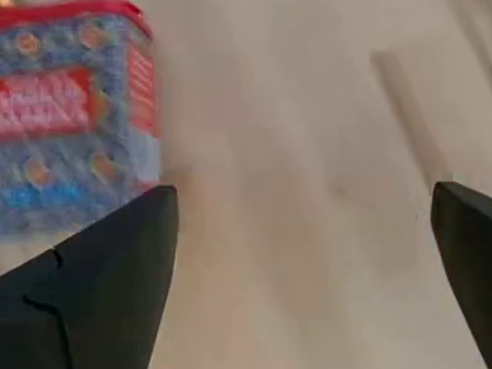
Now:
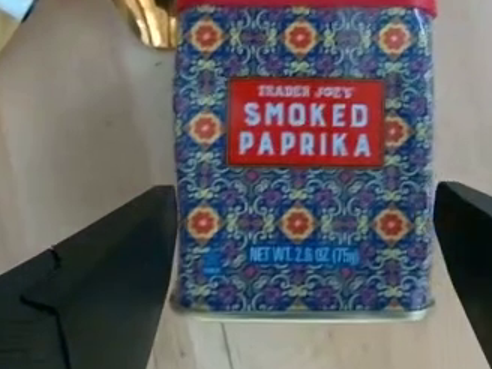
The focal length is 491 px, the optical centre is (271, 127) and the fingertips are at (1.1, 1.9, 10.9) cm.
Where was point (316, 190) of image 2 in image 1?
[48, 148]
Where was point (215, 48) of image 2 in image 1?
out of view
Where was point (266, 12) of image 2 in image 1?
[1, 30]
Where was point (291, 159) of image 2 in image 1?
[30, 128]
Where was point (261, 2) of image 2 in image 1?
out of view
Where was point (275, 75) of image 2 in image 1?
[14, 71]
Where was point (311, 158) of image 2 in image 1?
[42, 125]
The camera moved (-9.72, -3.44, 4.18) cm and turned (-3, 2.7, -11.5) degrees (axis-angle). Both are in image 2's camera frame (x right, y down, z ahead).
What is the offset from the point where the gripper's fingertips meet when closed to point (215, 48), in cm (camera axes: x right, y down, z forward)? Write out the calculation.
Same point in image 1: out of view, so can't triangulate
Depth ≈ 11.2 cm
Right of the camera = (x − centre x) × depth / focal length = (215 − 271) × 11.2 / 491 = -1.3 cm
Down from the camera = (y − centre y) × depth / focal length = (48 − 127) × 11.2 / 491 = -1.8 cm
Offset = (right, down, depth) − fingertips = (-1.3, -1.8, 11.2) − (1.1, 1.9, 10.9) = (-2.4, -3.7, 0.3) cm
Would the fingertips close on that exact spot? no
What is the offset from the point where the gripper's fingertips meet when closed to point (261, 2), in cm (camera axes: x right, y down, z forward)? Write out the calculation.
Same point in image 1: out of view, so can't triangulate
Depth ≈ 11.3 cm
Right of the camera = (x − centre x) × depth / focal length = (261 − 271) × 11.3 / 491 = -0.2 cm
Down from the camera = (y − centre y) × depth / focal length = (2 − 127) × 11.3 / 491 = -2.9 cm
Offset = (right, down, depth) − fingertips = (-0.2, -2.9, 11.3) − (1.1, 1.9, 10.9) = (-1.3, -4.8, 0.4) cm
Would the fingertips close on that exact spot? no
